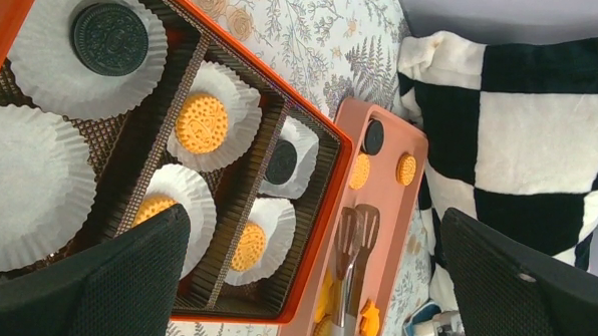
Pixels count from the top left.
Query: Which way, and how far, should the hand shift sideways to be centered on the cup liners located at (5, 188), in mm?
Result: left 181 millimetres
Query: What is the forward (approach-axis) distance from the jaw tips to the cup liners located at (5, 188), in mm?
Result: ~63 millimetres
